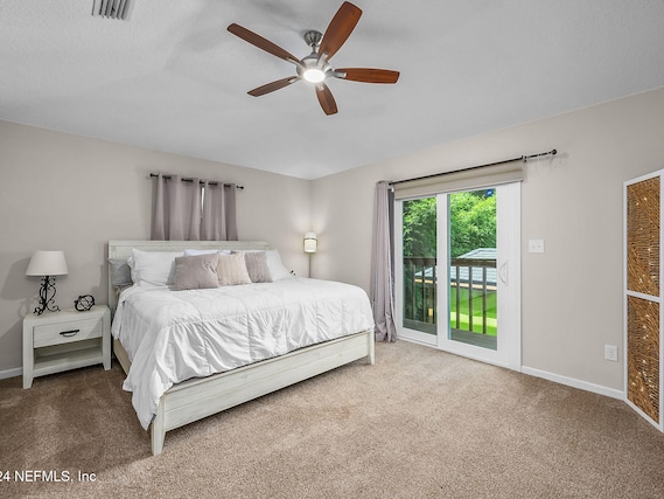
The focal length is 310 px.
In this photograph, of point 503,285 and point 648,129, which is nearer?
point 648,129

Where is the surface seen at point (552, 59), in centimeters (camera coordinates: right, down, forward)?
(139, -120, 193)

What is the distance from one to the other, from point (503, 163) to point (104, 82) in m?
3.37

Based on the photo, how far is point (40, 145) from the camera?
309 centimetres

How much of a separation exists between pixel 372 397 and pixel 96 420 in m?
1.94

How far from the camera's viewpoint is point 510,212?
3.00 meters

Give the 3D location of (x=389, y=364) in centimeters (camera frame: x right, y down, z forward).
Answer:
(59, 116, 316)

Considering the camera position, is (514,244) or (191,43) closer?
(191,43)

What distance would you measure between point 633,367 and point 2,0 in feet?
14.4

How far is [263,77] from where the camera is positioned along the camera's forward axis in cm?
219

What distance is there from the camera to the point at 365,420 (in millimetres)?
2137

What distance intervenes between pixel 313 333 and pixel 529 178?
2.44m

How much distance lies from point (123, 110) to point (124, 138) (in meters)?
0.78

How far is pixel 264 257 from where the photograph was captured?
367 centimetres

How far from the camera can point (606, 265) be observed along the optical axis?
2447 millimetres

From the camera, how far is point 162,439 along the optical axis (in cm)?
185

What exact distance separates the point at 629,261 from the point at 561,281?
1.62 feet

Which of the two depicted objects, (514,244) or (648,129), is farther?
(514,244)

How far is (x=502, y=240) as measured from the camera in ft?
10.1

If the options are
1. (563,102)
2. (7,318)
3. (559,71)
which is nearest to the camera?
(559,71)

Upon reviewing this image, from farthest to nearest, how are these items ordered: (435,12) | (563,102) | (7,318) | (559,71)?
(7,318) → (563,102) → (559,71) → (435,12)

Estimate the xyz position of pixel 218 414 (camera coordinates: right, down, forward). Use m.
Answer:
(-0.80, 1.18, 2.26)

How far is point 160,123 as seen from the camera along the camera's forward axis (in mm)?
2994
